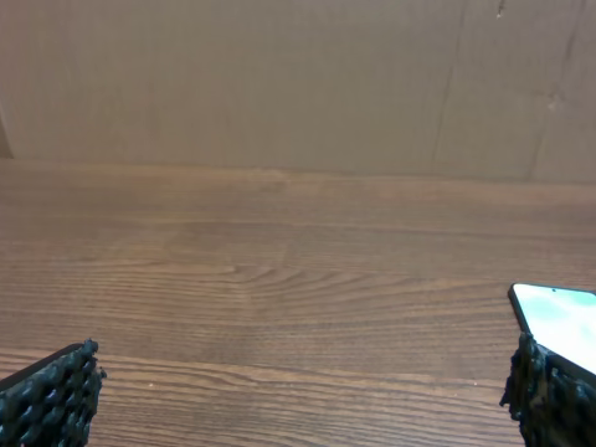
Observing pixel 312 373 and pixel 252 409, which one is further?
pixel 312 373

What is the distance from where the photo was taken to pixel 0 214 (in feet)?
1.61

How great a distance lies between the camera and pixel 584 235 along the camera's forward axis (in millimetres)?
475

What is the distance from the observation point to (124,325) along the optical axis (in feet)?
1.09

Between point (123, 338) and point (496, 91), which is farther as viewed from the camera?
point (496, 91)

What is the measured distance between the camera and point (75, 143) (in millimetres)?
633

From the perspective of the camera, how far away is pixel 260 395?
279mm

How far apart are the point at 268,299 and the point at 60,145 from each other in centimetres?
48.7

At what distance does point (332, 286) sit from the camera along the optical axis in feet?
1.26

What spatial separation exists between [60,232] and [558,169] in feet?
2.23

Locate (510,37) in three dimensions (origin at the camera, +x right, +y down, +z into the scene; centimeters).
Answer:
(27.6, -24.1, 52.4)

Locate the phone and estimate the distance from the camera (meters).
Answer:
(575,329), 0.329 meters

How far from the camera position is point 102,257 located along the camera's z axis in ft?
1.36

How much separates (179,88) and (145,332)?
15.15 inches

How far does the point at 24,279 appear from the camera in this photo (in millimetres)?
381

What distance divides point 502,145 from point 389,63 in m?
0.21

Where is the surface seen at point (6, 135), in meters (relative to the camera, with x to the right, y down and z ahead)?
(-0.469, -0.141, 0.636)

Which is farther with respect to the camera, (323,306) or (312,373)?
(323,306)

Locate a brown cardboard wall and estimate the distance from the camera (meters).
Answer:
(291,86), 0.570 meters
